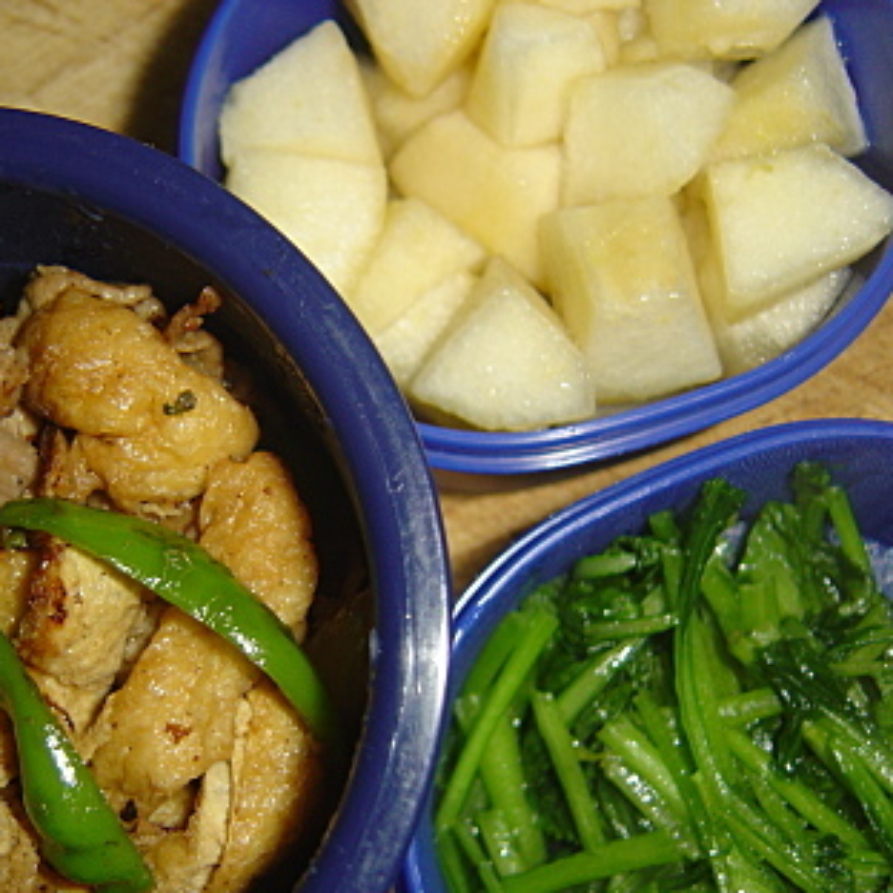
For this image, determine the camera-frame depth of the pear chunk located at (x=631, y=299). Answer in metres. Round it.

0.34 metres.

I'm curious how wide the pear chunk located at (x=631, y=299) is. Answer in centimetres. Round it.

2 centimetres.

